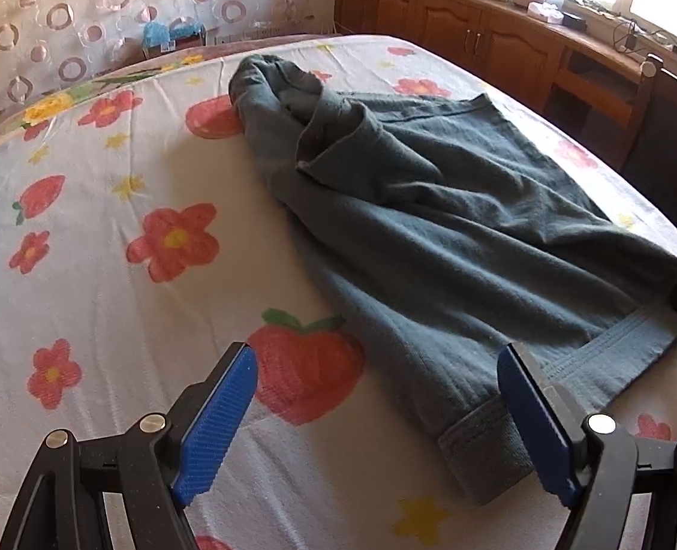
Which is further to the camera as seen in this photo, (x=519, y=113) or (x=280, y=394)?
(x=519, y=113)

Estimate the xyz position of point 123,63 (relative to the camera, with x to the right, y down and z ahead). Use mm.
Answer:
(-1151, -1063, 1463)

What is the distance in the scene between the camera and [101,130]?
0.839ft

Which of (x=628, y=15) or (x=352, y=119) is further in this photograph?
(x=628, y=15)

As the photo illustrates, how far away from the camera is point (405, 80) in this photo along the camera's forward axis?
32.1 cm

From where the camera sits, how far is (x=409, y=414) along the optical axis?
135mm

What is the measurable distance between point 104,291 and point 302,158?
125 millimetres

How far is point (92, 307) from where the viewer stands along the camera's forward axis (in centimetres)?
15.6

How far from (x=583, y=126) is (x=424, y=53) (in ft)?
3.928

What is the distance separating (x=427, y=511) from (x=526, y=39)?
1.407m

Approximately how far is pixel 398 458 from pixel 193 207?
0.166 m

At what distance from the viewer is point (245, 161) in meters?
0.228

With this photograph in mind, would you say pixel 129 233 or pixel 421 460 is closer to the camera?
pixel 421 460

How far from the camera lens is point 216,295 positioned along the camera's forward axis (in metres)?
0.165

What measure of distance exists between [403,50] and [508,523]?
45.3cm

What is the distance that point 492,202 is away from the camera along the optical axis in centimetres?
18.1

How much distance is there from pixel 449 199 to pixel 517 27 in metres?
1.296

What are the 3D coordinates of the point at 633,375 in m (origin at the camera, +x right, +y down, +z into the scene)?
(0.131, 0.048, 0.125)

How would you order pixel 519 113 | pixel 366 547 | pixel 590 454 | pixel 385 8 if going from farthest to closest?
1. pixel 385 8
2. pixel 519 113
3. pixel 366 547
4. pixel 590 454

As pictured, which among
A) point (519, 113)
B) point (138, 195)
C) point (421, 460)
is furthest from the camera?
point (519, 113)

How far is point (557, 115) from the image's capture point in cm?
110.6

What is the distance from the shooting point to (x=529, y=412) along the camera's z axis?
0.272 feet

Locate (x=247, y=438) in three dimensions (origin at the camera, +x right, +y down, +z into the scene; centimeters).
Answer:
(-3.5, 6.1, 12.7)
